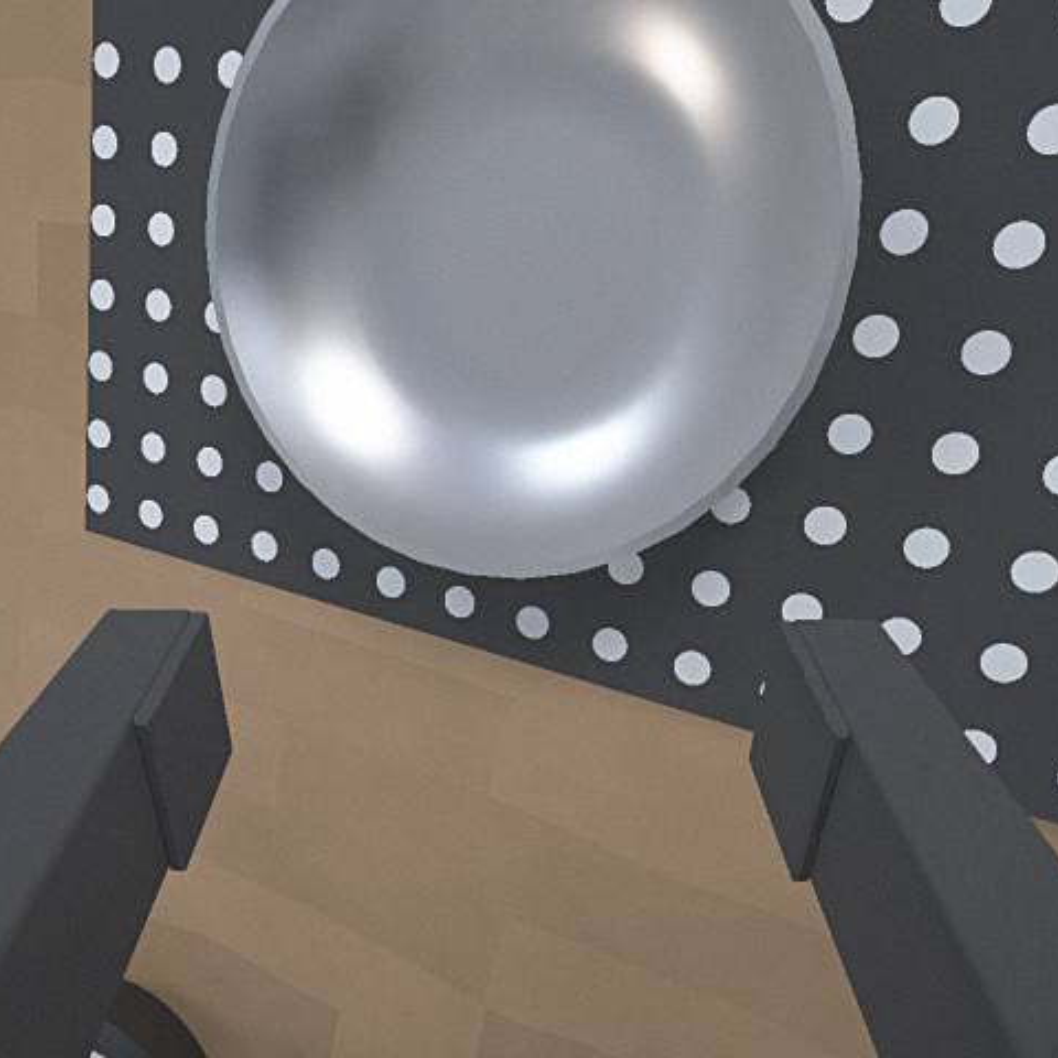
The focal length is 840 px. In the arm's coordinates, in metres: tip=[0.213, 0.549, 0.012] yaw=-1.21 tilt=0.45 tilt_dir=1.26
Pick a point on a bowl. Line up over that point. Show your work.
Bowl: pixel (530, 261)
Where the gripper would land: (655, 513)
Gap right in the image ≈ -0.040 m
Gap up in the image ≈ 0.058 m
Image right, in the arm's axes = (cos(yaw), sin(yaw)) = (cos(-1.21), sin(-1.21)) = (0.353, -0.936)
Image up, in the arm's axes = (-sin(yaw), cos(yaw)) = (0.936, 0.353)
Move = gap right × image right + gap up × image up = -0.040 × (0.353, -0.936) + 0.058 × (0.936, 0.353) = (0.040, 0.058) m
Goal = tip + move = (0.213, 0.549) + (0.040, 0.058) = (0.253, 0.607) m
Length of the move = √(0.040² + 0.058²) = 0.070 m
Lined up to begin with (within 0.02 m)? 0.070 ≥ 0.02, so no
